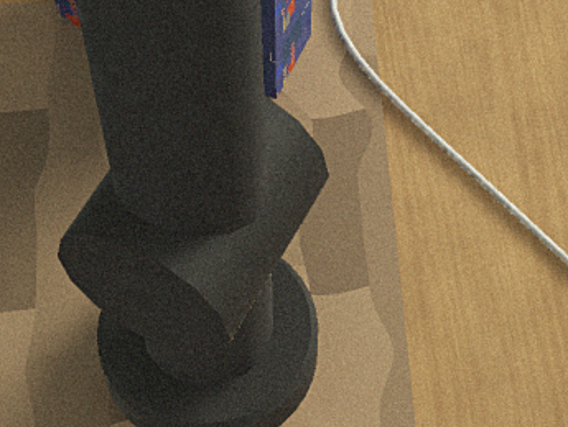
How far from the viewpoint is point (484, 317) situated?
35.59 inches

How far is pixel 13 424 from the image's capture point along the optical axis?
0.871 meters

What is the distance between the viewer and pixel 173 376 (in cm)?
84.6

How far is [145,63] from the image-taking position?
0.592 metres

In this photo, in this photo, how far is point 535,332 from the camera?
2.949ft

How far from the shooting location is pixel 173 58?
58.7 centimetres

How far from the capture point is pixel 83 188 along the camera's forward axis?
949mm

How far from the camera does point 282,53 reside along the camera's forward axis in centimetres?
95.5

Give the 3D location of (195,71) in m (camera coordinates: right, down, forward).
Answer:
(-0.034, -0.055, 0.598)

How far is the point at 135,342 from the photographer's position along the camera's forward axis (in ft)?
2.813
